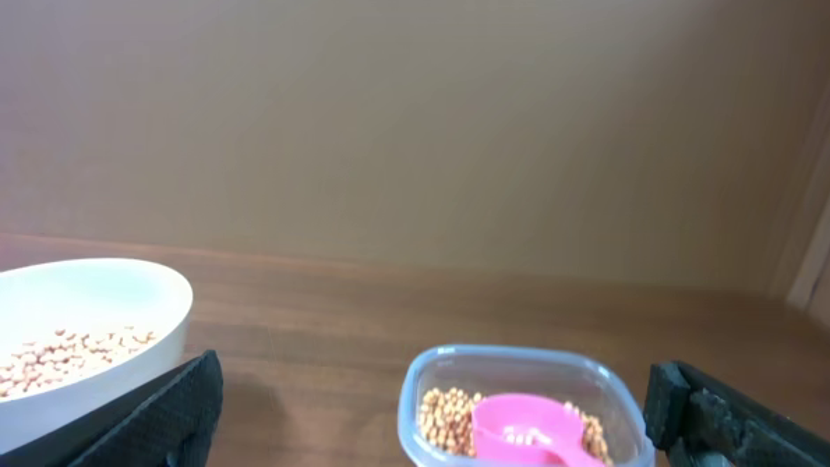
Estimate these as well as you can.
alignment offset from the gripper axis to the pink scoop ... 2 inches right, 8 inches down
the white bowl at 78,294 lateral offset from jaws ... 12 inches left
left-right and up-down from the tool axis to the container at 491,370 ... 1 inch right, 7 inches down
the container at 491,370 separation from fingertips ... 11 inches
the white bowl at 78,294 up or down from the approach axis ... down
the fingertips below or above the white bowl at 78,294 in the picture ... below
